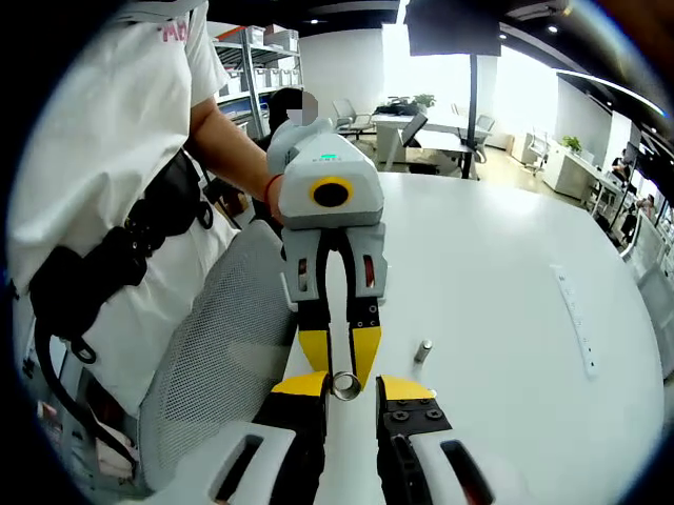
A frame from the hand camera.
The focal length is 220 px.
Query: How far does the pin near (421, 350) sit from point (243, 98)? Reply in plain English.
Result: Best guess: 2233 millimeters.
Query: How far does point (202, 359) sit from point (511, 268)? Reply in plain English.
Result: Best guess: 589 millimeters.
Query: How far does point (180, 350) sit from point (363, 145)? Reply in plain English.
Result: Best guess: 3639 millimeters.
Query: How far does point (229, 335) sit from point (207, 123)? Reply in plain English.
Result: Best guess: 307 millimeters.
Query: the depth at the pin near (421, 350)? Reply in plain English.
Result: Roughly 270 millimeters.
